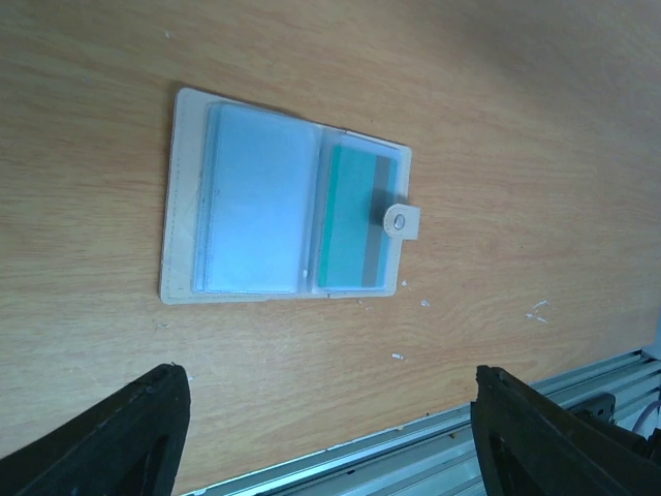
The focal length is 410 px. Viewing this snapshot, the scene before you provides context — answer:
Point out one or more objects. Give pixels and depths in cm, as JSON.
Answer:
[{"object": "holder", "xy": [207, 212], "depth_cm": 20.1}, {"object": "teal card", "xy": [353, 219], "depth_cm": 25.1}, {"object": "aluminium rail", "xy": [434, 446], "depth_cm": 34.5}]

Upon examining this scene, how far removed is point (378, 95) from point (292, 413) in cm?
21.1

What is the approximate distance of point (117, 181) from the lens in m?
0.18

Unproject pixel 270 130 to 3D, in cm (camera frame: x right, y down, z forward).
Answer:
(-3.0, -6.0, 21.1)

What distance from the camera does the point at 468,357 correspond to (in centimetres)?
35.3

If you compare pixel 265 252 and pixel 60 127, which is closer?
pixel 60 127

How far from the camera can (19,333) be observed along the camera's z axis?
6.65 inches

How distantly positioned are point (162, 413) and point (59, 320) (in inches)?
4.67

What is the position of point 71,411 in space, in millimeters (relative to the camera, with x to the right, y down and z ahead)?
(-117, 77, 184)

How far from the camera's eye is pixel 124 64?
0.18 metres

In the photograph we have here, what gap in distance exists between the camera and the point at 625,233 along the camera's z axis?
51.4 cm

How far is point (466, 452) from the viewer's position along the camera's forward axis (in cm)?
37.0

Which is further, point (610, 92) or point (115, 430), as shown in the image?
point (610, 92)

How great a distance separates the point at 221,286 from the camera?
20.8cm

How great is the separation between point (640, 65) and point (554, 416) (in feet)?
1.92

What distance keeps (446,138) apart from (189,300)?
21.6 centimetres

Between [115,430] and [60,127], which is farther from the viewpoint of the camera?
[60,127]

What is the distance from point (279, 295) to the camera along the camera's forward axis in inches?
8.99
